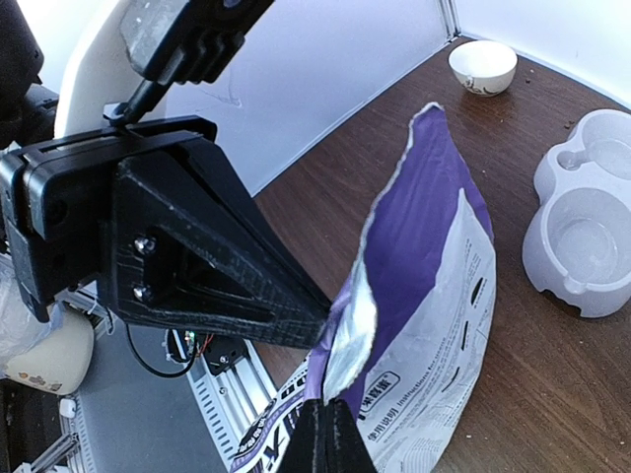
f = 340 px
<question>What's the as-the-crow-flies distance from the spot at pixel column 508, row 76 to the spot at pixel column 117, row 336? [cm]</question>
<answer>86.1 cm</answer>
<question>I want the one farther from the camera, the spot at pixel column 171, row 155 or the spot at pixel column 508, row 76.</question>
<answer>the spot at pixel column 508, row 76</answer>
<question>Could you check which is nearer to the camera, the spot at pixel column 220, row 289 or the spot at pixel column 117, row 336?</question>
<answer>the spot at pixel column 220, row 289</answer>
